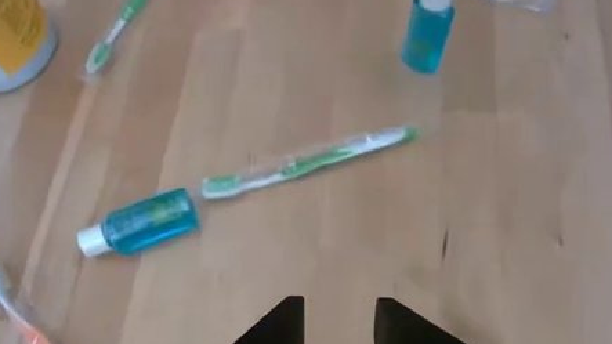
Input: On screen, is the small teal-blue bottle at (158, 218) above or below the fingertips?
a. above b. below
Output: a
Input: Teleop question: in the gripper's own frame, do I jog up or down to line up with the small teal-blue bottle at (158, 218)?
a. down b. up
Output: a
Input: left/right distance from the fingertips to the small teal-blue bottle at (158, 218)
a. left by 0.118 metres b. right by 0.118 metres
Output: a
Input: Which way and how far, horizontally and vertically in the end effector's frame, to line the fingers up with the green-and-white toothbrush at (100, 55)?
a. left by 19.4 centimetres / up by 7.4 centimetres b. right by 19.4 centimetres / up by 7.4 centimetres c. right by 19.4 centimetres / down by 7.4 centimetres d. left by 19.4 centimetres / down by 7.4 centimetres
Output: a
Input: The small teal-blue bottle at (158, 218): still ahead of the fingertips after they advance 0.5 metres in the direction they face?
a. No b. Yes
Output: a
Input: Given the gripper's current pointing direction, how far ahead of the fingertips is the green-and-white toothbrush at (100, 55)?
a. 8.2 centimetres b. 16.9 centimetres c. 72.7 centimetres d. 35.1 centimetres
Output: d
